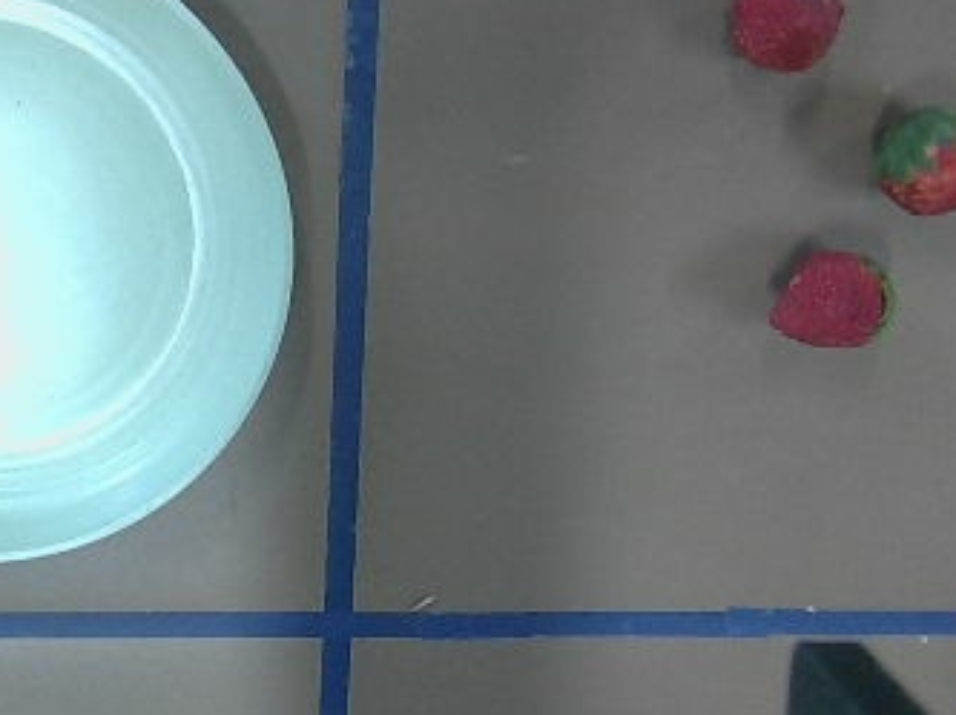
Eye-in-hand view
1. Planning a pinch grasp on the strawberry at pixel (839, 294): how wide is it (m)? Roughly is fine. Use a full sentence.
To fit around the strawberry at pixel (839, 294), the fingers should spread 0.03 m.
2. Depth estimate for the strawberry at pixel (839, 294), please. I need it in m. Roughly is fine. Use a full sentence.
The strawberry at pixel (839, 294) is at a depth of 0.41 m.
